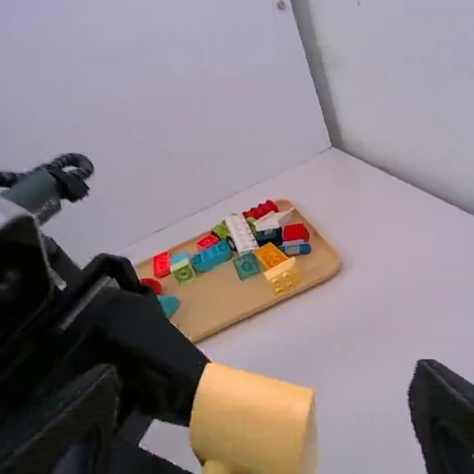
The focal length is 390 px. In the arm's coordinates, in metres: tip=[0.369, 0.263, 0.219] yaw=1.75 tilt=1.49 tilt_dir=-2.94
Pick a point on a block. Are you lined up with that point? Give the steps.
Block: pixel (252, 421)
Where the gripper would land if lowered straight down: (278, 404)
Offset right in the picture ≈ -0.007 m
Offset up in the picture ≈ -0.002 m
Picture right, in the arm's axes = (cos(yaw), sin(yaw)) = (cos(1.75), sin(1.75)) = (-0.178, 0.984)
Picture up, in the arm's axes = (-sin(yaw), cos(yaw)) = (-0.984, -0.178)
Move = offset right * picture right + offset up * picture up = -0.007 * (-0.178, 0.984) + (-0.002) * (-0.984, -0.178) = (0.003, -0.007) m
Target = tip + move = (0.369, 0.263) + (0.003, -0.007) = (0.372, 0.256) m
Length of the move = sqrt(0.003^2 + (-0.007)^2) = 0.008 m
Lined up (within 0.02 m)? 0.008 < 0.02, so yes
